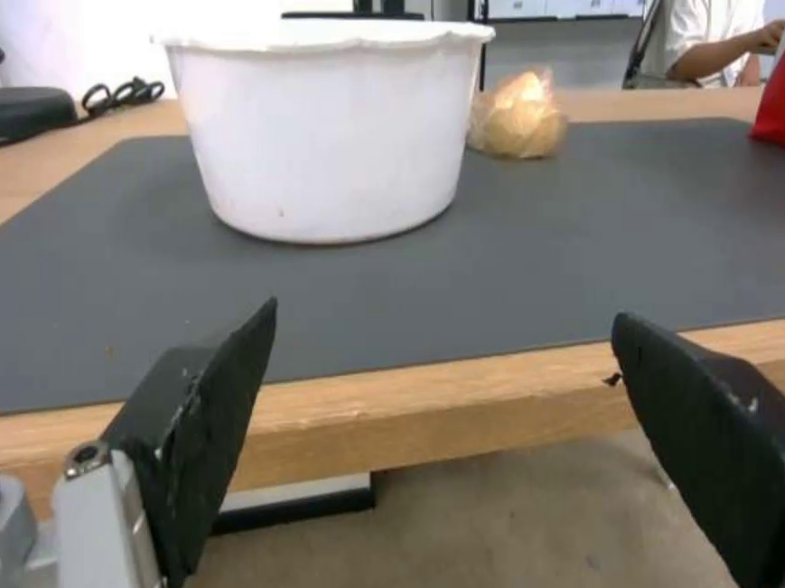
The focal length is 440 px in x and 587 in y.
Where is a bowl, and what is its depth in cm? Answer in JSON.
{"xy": [328, 126], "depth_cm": 24.8}
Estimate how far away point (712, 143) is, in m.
0.509
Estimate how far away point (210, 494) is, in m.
0.093
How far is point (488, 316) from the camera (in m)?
0.235
